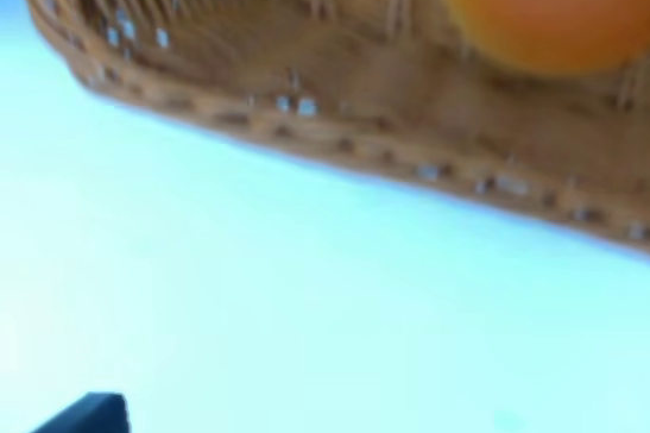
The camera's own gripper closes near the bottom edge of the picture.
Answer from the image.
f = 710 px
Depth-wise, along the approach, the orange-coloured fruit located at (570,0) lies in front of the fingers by 10.6 cm.
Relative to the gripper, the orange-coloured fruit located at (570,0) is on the right.
